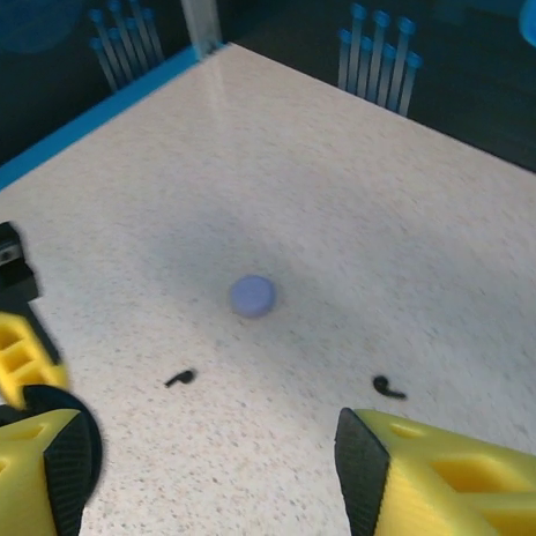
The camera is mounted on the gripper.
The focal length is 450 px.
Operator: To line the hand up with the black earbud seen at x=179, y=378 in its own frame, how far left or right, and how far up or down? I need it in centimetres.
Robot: 3 centimeters left, 24 centimeters down.
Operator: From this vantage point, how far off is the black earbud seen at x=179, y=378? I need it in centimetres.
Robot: 47 centimeters.
